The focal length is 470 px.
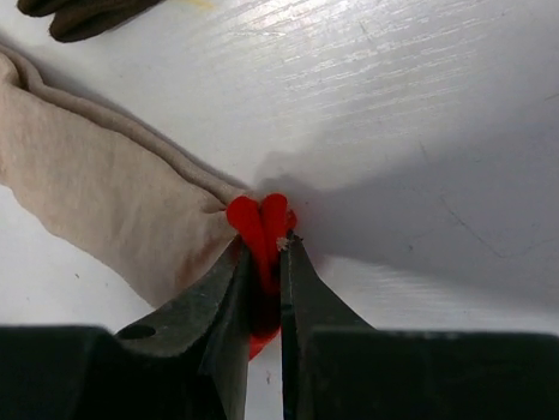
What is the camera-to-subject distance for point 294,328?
0.08 metres

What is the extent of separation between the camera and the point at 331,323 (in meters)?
0.08

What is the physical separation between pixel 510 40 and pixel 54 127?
0.518 ft

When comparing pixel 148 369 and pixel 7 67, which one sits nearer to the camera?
pixel 148 369

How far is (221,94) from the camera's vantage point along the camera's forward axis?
0.463 feet

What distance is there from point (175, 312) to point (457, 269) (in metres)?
0.08

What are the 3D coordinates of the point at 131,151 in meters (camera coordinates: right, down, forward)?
(-0.053, -0.021, 0.167)

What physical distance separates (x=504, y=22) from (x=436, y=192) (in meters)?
0.04

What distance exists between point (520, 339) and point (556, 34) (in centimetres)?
7.9

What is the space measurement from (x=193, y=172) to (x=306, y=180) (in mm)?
44

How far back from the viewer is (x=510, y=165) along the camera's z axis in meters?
0.11

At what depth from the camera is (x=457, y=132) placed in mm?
110

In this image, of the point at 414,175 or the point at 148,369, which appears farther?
the point at 414,175

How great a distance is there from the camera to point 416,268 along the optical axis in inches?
5.38

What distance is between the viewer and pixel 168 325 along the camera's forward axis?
7.9 centimetres

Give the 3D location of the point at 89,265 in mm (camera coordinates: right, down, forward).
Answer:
(-99, 29, 247)

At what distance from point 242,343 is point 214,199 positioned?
82 millimetres

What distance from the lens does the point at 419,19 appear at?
10.1 centimetres

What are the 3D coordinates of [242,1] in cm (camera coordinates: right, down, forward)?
(-1.0, -5.5, 12.1)

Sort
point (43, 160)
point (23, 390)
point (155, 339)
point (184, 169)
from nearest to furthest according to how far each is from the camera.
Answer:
1. point (23, 390)
2. point (155, 339)
3. point (184, 169)
4. point (43, 160)

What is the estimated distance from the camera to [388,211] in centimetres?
13.2

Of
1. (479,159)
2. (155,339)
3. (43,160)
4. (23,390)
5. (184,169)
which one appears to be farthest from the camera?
(43,160)

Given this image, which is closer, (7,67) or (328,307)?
(328,307)
